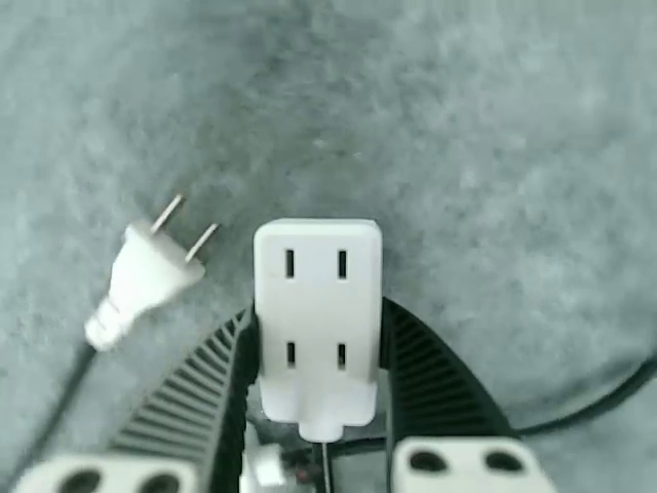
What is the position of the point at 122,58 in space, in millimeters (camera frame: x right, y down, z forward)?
(-60, -55, 136)

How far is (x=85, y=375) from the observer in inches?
5.95

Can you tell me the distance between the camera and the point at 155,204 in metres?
0.140

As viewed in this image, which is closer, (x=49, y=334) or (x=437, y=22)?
(x=437, y=22)

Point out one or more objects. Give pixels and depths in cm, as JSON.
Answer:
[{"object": "grey mat", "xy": [493, 123], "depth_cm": 12.4}, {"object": "outlet block", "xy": [316, 293], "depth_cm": 11.1}, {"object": "loose plug", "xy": [155, 271], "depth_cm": 14.3}]

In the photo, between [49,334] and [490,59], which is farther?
[49,334]

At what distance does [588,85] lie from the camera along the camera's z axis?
0.120 meters

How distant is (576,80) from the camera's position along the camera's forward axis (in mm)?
120

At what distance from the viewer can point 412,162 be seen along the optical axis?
0.422ft

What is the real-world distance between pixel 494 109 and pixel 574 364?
0.074 m

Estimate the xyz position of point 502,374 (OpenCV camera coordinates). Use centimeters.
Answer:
(5.0, 3.7, 13.4)

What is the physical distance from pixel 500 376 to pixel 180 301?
98 mm

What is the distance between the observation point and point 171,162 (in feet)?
0.452

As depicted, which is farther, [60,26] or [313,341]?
[60,26]

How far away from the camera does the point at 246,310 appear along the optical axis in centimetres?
11.8

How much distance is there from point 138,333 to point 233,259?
0.131 feet

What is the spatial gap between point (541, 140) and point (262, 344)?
90mm

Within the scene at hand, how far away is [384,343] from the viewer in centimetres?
11.5
